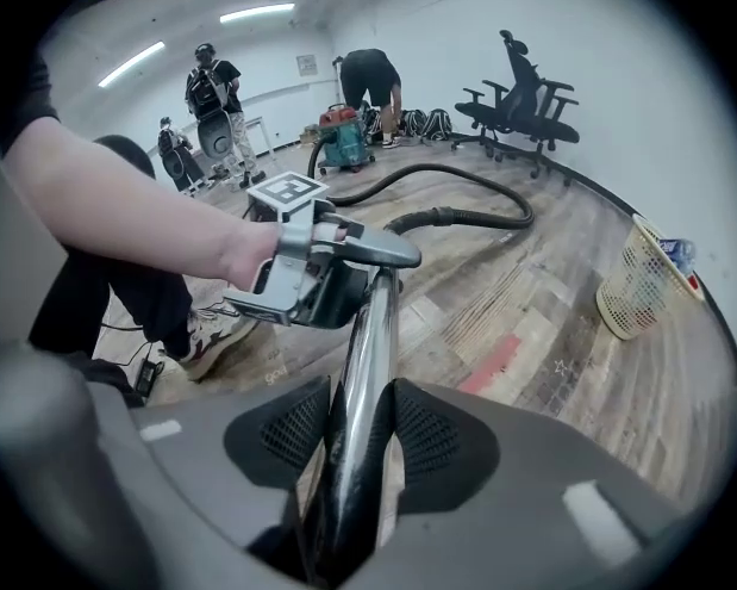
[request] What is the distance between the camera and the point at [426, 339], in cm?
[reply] Approx. 34 cm.
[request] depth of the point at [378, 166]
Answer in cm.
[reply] Approx. 112 cm.
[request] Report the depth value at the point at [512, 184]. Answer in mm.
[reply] Approx. 803 mm.
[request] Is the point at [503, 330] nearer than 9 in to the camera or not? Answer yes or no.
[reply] No.
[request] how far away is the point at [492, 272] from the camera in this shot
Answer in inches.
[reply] Approx. 16 in.
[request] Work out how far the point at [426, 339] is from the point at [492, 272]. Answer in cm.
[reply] Approx. 27 cm.
